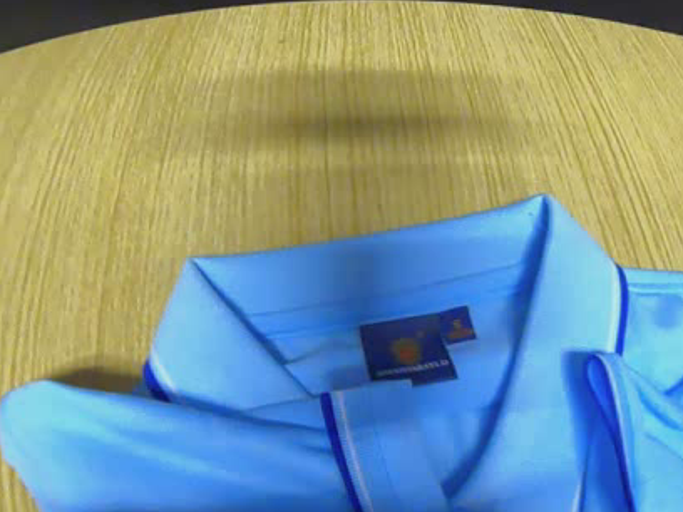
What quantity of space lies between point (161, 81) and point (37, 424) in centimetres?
19.7

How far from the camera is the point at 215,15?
0.286 metres

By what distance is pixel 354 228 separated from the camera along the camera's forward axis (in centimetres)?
21.1

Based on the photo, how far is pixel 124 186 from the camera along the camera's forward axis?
0.226 m

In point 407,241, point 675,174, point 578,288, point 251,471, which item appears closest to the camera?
point 251,471

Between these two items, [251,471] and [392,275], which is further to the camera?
[392,275]

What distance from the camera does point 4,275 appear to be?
0.677ft

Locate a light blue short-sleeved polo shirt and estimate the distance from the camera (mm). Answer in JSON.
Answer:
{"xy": [454, 425], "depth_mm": 163}

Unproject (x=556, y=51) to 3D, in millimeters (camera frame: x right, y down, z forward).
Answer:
(114, -138, 268)

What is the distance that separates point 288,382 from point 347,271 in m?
0.051

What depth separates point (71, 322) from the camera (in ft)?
0.639

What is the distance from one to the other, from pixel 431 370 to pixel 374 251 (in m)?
0.054

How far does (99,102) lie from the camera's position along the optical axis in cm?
25.5

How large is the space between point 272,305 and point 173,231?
0.199ft

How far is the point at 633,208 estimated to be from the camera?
0.214 metres

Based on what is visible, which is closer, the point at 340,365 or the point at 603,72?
the point at 340,365

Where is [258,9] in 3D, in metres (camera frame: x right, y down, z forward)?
(-0.056, -0.167, 0.287)

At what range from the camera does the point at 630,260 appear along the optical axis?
0.200m
